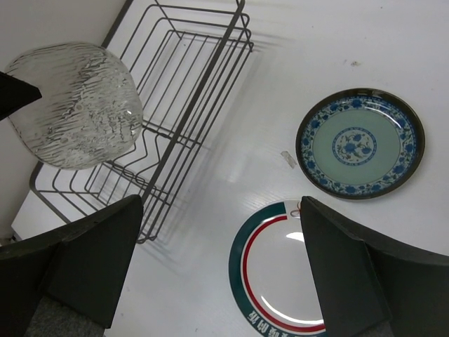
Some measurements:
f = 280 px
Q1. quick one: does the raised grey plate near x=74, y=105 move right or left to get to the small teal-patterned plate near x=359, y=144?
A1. Right.

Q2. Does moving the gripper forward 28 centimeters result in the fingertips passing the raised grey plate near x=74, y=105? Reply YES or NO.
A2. YES.

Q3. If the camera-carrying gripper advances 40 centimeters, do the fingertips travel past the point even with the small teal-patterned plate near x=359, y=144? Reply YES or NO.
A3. YES.

